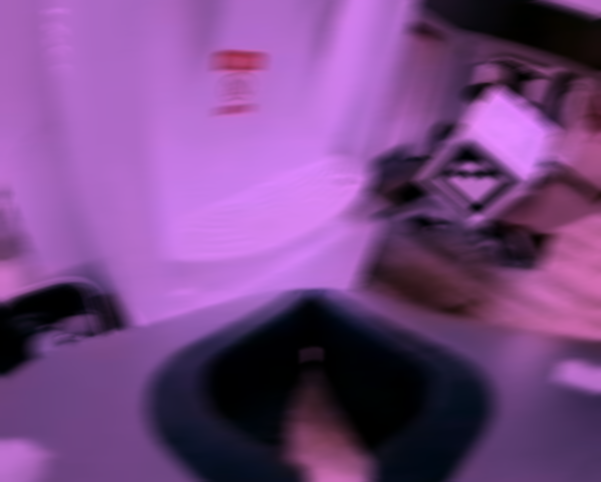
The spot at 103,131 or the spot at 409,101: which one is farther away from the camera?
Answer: spot at 409,101
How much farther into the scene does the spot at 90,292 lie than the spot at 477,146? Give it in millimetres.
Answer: 206
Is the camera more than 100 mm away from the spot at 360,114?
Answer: Yes
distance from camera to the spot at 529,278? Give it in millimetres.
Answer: 872
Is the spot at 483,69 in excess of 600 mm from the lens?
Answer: Yes
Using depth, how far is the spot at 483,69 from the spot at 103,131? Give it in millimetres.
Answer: 2070
